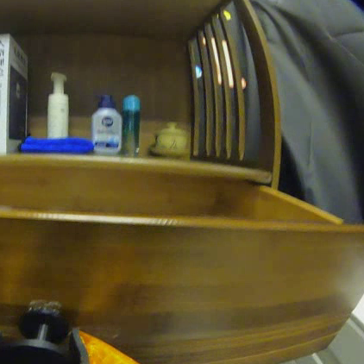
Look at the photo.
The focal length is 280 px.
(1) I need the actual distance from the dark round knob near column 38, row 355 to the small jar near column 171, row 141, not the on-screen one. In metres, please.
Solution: 0.538 m
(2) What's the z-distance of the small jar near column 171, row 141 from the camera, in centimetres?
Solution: 59.2 cm
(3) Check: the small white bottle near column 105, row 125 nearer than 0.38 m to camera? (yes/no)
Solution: no
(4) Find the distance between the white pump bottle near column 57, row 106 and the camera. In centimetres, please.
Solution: 51.9 cm
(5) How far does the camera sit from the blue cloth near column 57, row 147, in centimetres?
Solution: 47.2 cm
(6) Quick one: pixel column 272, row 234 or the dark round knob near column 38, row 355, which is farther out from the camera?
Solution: pixel column 272, row 234
